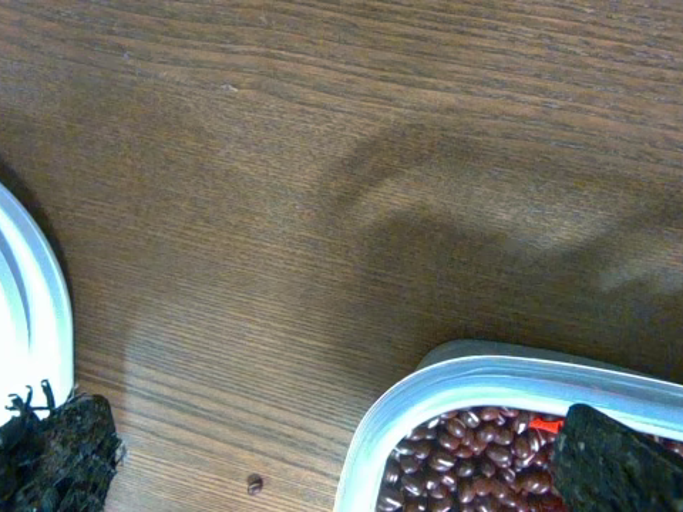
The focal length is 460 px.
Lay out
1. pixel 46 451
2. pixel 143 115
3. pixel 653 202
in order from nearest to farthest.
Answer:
pixel 46 451 < pixel 653 202 < pixel 143 115

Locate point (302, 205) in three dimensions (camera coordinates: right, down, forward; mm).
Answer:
(-16, -21, 195)

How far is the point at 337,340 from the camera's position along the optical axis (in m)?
0.206

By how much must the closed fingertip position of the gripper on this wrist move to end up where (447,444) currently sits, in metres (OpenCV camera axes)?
(0.035, 0.027, 0.056)

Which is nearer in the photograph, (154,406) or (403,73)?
(403,73)

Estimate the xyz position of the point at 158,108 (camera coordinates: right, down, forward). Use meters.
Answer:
(-0.078, -0.063, 0.196)

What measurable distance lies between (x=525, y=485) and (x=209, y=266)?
152 millimetres

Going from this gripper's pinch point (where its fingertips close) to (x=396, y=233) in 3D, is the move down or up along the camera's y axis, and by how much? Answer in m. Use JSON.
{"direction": "up", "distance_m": 0.044}

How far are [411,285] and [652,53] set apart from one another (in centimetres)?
12.2

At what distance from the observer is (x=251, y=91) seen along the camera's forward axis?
18.9 centimetres

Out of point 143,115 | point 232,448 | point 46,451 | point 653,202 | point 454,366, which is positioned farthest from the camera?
point 232,448

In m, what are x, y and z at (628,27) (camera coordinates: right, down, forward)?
(0.103, -0.082, 0.163)

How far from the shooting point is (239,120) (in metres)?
0.192

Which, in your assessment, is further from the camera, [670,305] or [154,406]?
[154,406]

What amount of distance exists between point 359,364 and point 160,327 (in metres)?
0.096

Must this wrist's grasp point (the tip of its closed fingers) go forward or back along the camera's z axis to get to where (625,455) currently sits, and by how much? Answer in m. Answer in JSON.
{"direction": "back", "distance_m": 0.021}

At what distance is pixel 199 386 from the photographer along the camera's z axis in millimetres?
222

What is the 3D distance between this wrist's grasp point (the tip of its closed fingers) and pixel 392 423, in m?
0.039

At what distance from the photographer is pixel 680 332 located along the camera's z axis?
182mm

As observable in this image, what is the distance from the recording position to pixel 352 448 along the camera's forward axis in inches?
5.39

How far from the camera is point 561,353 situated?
19.1 cm

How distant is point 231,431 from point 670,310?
200 millimetres

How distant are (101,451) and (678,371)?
0.207m

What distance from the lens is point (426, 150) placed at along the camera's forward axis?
0.183 metres

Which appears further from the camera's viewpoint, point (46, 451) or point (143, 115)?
point (143, 115)

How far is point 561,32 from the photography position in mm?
167

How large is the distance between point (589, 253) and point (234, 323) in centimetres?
15.4
